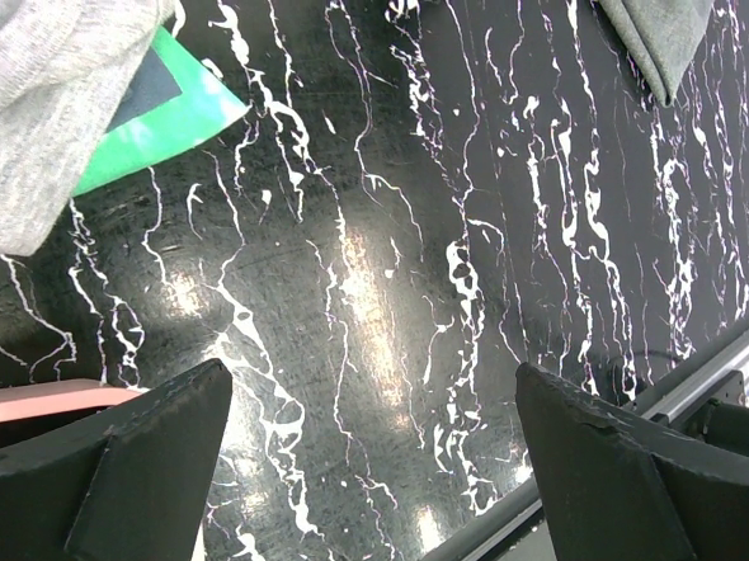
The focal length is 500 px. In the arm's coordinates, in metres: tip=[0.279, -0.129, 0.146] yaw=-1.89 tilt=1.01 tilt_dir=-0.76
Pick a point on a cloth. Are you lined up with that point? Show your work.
Cloth: pixel (57, 62)
Going straight down, the gripper lands at: (234, 344)
Error right in the image: about -0.081 m
Error up in the image: about 0.102 m
Image right, in the arm's axes = (cos(yaw), sin(yaw)) = (cos(-1.89), sin(-1.89)) = (-0.314, -0.949)
Image up, in the arm's axes = (-sin(yaw), cos(yaw)) = (0.949, -0.314)
Move = error right * image right + error up * image up = -0.081 * (-0.314, -0.949) + 0.102 * (0.949, -0.314) = (0.122, 0.045) m
New position = tip + move = (0.279, -0.129) + (0.122, 0.045) = (0.401, -0.084) m
Distance to move = sqrt(0.122^2 + 0.045^2) = 0.130 m
Lined up (within 0.02 m)? 0.130 >= 0.02, so no
